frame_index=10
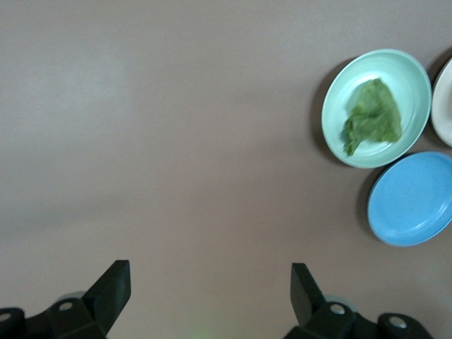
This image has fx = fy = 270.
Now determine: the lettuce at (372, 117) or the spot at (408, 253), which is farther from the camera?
The spot at (408, 253)

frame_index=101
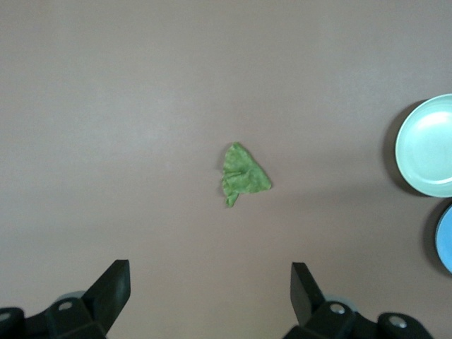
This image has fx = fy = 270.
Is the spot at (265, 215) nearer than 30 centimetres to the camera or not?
Nope

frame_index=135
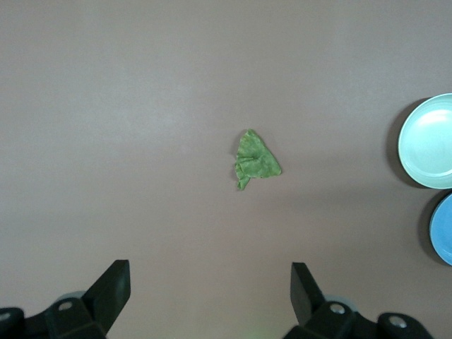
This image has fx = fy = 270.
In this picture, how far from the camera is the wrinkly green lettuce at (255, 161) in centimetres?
58.7 centimetres

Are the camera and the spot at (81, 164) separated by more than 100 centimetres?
Nope

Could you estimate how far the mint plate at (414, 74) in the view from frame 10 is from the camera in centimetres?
46.0 centimetres

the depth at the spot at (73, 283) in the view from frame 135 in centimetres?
65.5 centimetres

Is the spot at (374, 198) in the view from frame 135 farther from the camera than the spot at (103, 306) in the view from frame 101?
Yep

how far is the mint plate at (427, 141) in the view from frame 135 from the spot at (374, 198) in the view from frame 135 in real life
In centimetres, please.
16.0 centimetres

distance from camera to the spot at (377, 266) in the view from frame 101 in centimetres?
58.1 centimetres

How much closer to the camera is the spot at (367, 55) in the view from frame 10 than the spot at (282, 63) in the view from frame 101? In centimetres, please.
9.8 centimetres

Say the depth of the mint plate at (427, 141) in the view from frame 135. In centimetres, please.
57.6 centimetres

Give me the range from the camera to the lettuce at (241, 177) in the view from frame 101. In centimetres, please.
55.1 centimetres

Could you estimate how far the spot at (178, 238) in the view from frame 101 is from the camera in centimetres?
58.7 centimetres

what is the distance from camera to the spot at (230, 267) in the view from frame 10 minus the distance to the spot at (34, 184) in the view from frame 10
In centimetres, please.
9.3 centimetres

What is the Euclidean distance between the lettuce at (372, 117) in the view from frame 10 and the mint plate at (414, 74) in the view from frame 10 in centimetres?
9.8 centimetres

